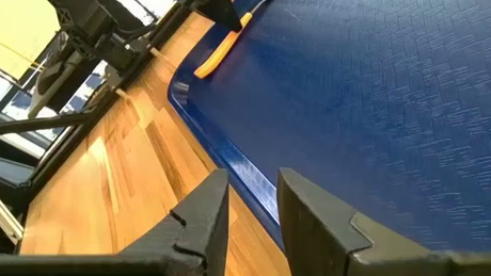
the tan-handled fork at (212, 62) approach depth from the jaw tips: 360 millimeters
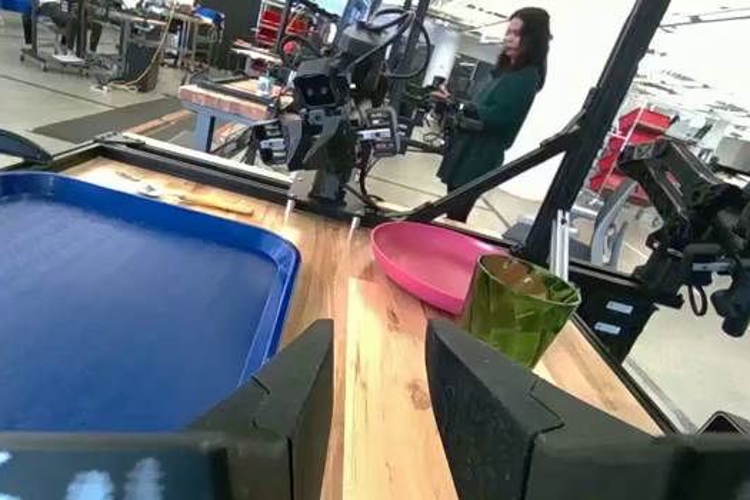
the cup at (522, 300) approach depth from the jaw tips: 238 millimeters
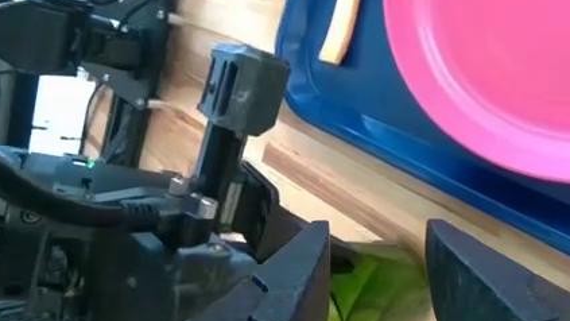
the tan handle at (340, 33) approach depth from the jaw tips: 268 millimeters
